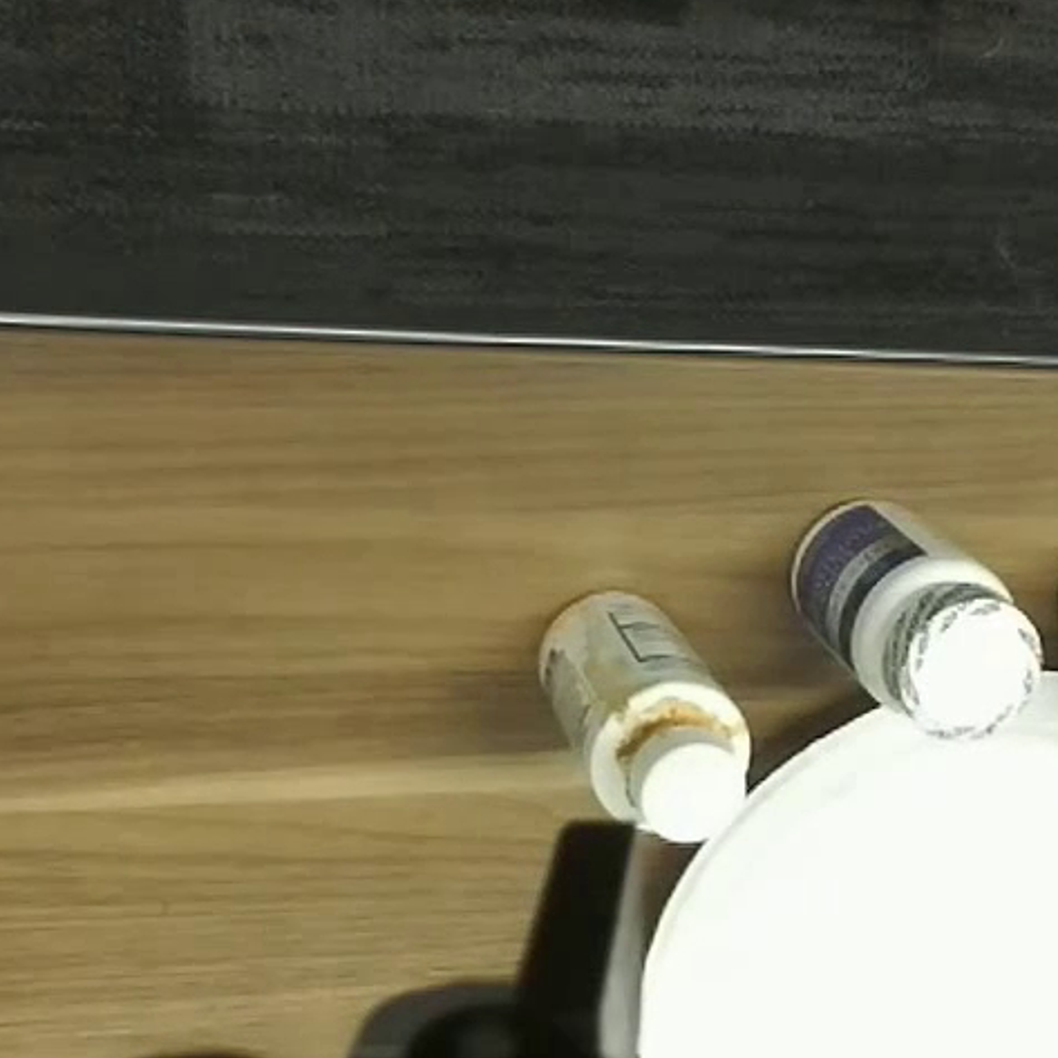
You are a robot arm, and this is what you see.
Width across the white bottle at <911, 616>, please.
About 1.7 inches
